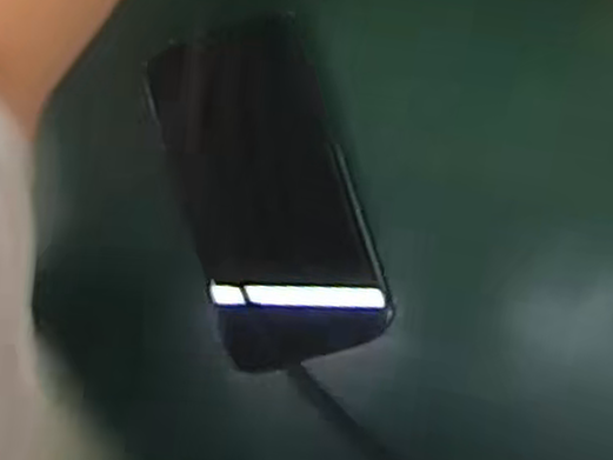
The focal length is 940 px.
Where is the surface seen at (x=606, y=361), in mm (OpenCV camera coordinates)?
(135, 59, 425)

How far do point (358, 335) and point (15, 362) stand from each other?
6.78 inches

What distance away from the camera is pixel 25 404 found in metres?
0.320

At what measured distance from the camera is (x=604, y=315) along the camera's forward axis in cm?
42.7

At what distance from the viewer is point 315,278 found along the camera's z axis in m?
0.434

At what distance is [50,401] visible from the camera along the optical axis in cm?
43.8

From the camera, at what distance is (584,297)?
1.404ft

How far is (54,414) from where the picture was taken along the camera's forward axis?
17.15 inches

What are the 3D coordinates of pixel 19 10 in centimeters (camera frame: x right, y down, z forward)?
(-10.7, -8.2, 34.4)

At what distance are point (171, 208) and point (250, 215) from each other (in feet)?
0.126

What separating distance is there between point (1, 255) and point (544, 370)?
24.5 cm

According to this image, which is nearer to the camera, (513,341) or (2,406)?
(2,406)

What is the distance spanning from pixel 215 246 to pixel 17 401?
0.455 feet

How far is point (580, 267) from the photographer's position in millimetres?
429

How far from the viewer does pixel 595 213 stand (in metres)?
0.428

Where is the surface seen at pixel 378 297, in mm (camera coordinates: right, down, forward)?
(33, 31, 434)

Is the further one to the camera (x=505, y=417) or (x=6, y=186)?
(x=505, y=417)

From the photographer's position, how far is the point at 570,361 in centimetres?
42.7

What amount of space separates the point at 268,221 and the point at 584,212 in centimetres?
14.3

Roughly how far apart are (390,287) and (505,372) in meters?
0.064

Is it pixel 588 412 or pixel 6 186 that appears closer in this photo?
pixel 6 186
